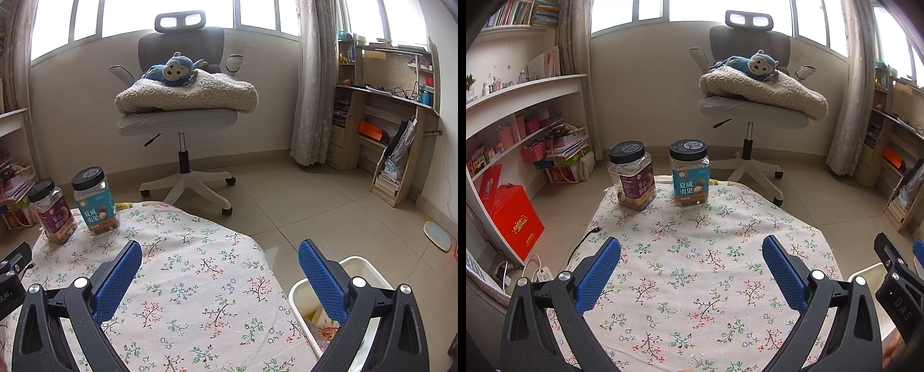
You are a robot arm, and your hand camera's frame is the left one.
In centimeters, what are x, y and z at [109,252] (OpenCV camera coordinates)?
(-27.8, 15.4, 36.9)

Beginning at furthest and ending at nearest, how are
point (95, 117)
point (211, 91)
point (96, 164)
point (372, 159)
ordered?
point (372, 159)
point (96, 164)
point (95, 117)
point (211, 91)

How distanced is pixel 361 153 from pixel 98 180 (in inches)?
77.49

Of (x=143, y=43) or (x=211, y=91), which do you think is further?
(x=143, y=43)

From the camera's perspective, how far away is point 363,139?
4.291 ft

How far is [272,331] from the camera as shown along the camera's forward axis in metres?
0.235

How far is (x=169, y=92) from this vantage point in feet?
1.986

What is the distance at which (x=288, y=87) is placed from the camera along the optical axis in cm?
138.2

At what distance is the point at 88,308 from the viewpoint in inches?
1.82

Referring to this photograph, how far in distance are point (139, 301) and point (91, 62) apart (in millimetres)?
1360

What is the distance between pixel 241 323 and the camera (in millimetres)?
253

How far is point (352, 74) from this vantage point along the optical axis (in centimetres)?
129.1

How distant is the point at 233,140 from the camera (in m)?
1.435

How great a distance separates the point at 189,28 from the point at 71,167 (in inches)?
48.51

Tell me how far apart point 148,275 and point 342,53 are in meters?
2.173

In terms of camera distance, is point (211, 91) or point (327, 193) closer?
point (211, 91)

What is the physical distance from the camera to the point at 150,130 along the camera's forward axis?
63.9 cm

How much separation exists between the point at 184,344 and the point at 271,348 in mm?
132

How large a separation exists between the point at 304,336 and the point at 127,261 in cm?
29.8

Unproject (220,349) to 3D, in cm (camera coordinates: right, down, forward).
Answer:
(-0.9, 24.4, 21.1)

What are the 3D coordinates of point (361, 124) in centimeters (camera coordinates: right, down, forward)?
(112.7, -52.7, 130.2)

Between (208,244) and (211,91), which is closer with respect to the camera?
(208,244)

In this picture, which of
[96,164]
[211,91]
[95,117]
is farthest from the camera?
[96,164]
